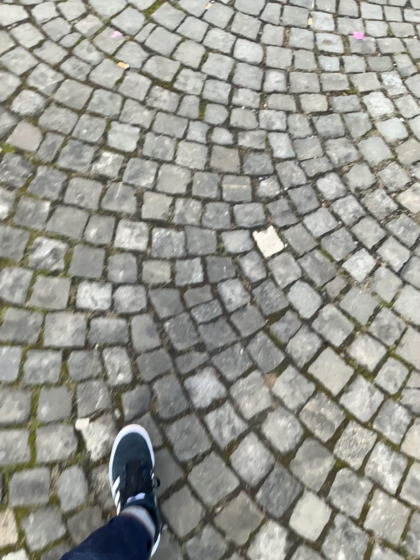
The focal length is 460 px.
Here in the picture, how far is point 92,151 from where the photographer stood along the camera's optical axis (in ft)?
4.54

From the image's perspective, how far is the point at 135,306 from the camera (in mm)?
1248

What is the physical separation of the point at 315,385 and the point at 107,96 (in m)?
1.07

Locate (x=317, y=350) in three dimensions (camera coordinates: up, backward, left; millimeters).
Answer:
(-208, -1282, -298)

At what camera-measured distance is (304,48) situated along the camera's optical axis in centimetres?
163

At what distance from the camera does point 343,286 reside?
136 cm

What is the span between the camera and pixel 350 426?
1.23m

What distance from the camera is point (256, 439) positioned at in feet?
3.88

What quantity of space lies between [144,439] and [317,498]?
46 centimetres

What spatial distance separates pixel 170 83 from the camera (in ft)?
4.95

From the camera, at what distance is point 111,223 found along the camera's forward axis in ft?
4.30

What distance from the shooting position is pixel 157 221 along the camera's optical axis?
1339 millimetres

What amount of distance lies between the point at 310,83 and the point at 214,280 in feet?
2.65

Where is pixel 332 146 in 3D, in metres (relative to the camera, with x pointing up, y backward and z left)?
(0.42, -1.53, -0.41)

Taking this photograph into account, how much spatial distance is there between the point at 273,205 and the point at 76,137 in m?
0.63

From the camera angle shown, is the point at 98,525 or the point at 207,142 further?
the point at 207,142

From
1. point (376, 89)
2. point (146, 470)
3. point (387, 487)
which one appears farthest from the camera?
point (376, 89)

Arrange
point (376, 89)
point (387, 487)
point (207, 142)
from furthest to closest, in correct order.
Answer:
1. point (376, 89)
2. point (207, 142)
3. point (387, 487)

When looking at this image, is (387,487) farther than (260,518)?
Yes

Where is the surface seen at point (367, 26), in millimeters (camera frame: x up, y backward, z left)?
(911, -1704, -581)

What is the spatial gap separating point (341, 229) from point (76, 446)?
962 millimetres

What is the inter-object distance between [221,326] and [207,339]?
0.05m
